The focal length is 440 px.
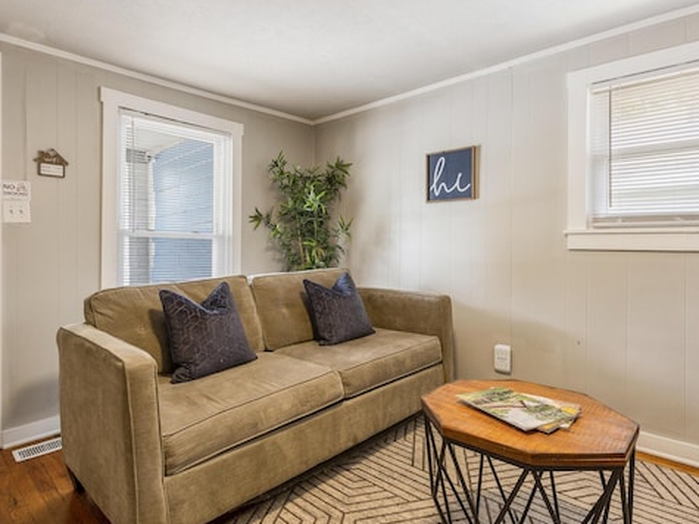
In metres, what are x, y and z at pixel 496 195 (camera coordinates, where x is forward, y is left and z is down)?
(3.00, -0.95, -0.44)

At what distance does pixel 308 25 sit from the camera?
90.5 inches

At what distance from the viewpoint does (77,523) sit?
5.51 feet

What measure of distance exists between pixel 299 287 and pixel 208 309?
2.74 feet

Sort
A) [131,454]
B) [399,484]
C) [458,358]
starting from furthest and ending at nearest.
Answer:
[458,358], [399,484], [131,454]

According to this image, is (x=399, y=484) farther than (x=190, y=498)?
Yes

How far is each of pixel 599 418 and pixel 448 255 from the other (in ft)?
5.72

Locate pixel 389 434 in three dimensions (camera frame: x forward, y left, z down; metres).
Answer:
(2.63, -0.22, 1.01)

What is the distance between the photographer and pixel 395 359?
2.51 m

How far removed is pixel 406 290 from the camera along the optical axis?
327 cm

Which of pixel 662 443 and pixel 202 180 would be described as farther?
pixel 202 180

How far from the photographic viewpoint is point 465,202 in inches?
124

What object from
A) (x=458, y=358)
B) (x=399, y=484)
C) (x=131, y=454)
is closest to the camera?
(x=131, y=454)

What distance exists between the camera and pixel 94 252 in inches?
102

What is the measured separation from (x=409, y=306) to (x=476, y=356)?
0.56 m

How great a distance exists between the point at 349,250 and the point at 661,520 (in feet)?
8.37

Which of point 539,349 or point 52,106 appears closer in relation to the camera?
point 52,106

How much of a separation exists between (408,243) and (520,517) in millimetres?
1966

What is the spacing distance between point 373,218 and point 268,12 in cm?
185

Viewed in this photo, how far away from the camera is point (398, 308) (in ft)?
10.3

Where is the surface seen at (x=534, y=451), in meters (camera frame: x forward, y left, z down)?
(1.33, -0.52, 0.54)

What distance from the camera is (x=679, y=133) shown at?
7.98 feet

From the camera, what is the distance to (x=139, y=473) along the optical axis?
1.37 m
